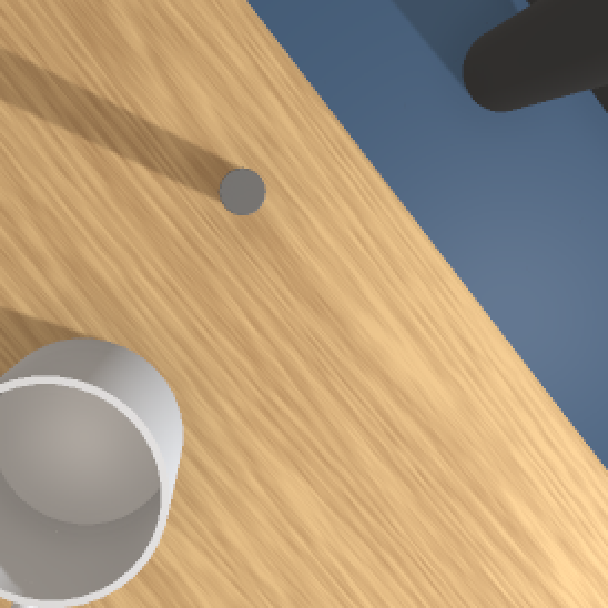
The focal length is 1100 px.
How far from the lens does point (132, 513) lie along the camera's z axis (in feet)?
1.597

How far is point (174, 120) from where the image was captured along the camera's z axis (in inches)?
18.75

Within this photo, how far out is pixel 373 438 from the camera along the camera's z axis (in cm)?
49.6

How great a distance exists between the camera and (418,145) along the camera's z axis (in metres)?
1.257

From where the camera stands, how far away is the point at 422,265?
0.489 metres

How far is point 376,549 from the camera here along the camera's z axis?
0.502 metres

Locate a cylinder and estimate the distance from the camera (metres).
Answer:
[242,191], 0.402 metres

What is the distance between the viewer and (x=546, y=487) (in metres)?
0.503

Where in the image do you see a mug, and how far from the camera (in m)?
[58, 478], 0.486 m

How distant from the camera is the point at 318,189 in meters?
0.483
